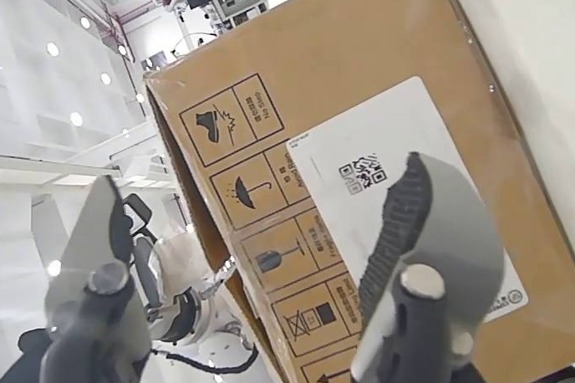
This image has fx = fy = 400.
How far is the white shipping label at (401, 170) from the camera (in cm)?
19.5
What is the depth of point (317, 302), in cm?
20.9
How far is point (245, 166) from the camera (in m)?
0.211
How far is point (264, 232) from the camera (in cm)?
21.1
